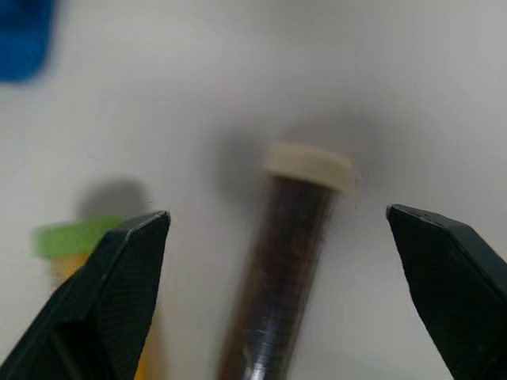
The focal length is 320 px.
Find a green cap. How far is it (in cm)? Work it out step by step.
Location: (57, 241)
Opposite edges: (76, 222), (82, 254)
Apparent size = √((82 − 76)² + (254 − 222)²) = 33 px
Actual size ≈ 1.3 cm
Distance from the camera = focal length × actual size / apparent size = 320 × 1.3 / 33 = 12.6 cm
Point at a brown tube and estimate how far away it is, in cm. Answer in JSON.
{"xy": [309, 174], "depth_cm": 11.4}
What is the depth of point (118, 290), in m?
0.064
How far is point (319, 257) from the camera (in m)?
0.128
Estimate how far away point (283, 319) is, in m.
0.118
